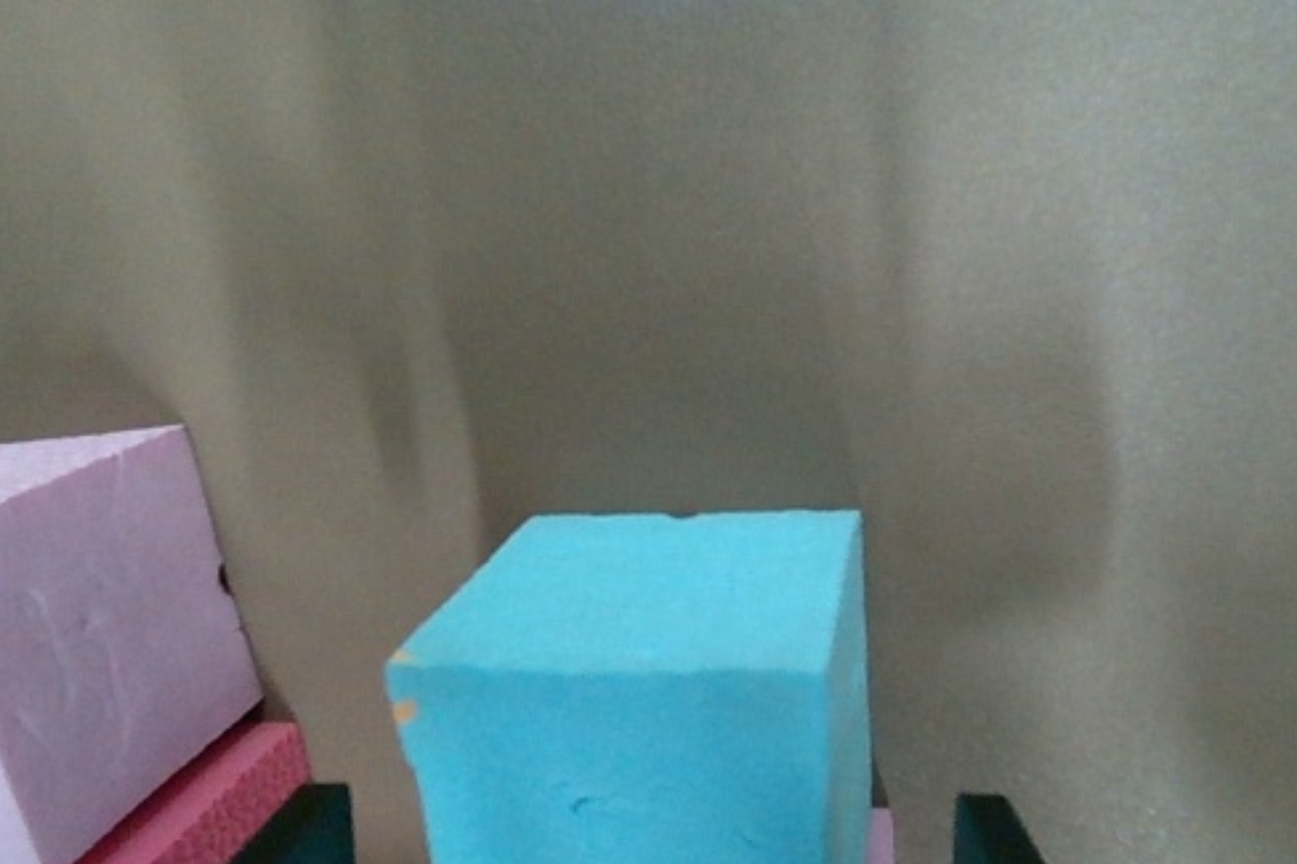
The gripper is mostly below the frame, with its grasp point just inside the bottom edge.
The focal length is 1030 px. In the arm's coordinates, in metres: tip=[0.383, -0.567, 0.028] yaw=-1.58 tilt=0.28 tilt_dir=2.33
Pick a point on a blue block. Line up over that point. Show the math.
Blue block: pixel (647, 782)
Where the gripper would land: (656, 847)
Error right in the picture ≈ 0.006 m
Error up in the picture ≈ 0.026 m
Picture right, in the arm's axes = (cos(yaw), sin(yaw)) = (cos(-1.58), sin(-1.58)) = (-0.009, -1.000)
Picture up, in the arm's axes = (-sin(yaw), cos(yaw)) = (1.000, -0.009)
Move = error right × picture right + error up × picture up = 0.006 × (-0.009, -1.000) + 0.026 × (1.000, -0.009) = (0.026, -0.006) m
Target = tip + move = (0.383, -0.567) + (0.026, -0.006) = (0.409, -0.573) m
Distance to move = √(0.026² + (-0.006)²) = 0.027 m
Lined up to begin with (within 0.02 m)? 0.027 ≥ 0.02, so no
